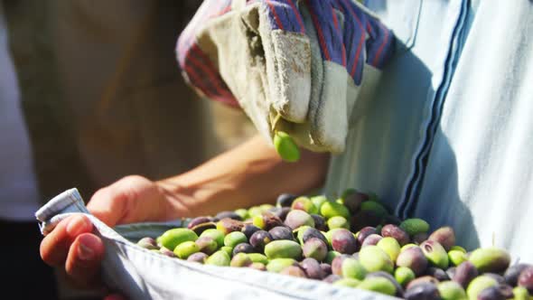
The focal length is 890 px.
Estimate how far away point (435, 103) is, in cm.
65.2
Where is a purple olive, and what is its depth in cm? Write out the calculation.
Pixel: (413, 259)
Endpoints: (399, 254), (426, 267)
Apparent span = √((426 − 399)² + (267 − 254)²) = 30 px
Physical span ≈ 1.9 cm
Distance from the camera = focal length × physical span ÷ apparent span = 890 × 1.9 ÷ 30 = 56.4 cm
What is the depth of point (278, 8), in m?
0.619
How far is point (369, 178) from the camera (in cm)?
73.2
